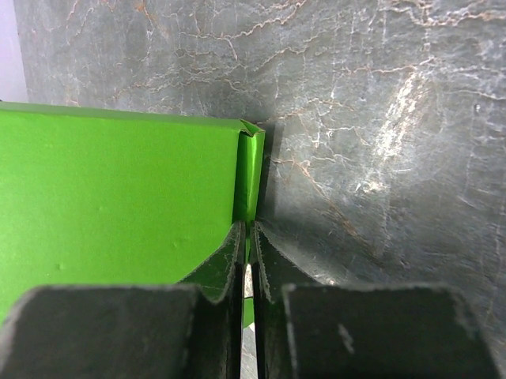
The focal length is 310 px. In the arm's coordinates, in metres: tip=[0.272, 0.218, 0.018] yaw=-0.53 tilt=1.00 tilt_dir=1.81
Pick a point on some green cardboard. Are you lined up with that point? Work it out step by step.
Green cardboard: pixel (116, 197)
Spot straight below the gripper: (260, 223)
Gap right in the picture ≈ -0.024 m
Gap up in the picture ≈ 0.019 m
Picture right, in the arm's axes = (cos(yaw), sin(yaw)) = (cos(-0.53), sin(-0.53)) = (0.863, -0.506)
Picture up, in the arm's axes = (-sin(yaw), cos(yaw)) = (0.506, 0.863)
Move = gap right · picture right + gap up · picture up = -0.024 · (0.863, -0.506) + 0.019 · (0.506, 0.863) = (-0.011, 0.029) m
Goal = tip + move = (0.272, 0.218) + (-0.011, 0.029) = (0.261, 0.247) m
Length of the move = √((-0.011)² + 0.029²) = 0.031 m
Lined up (within 0.02 m)? 0.031 ≥ 0.02, so no
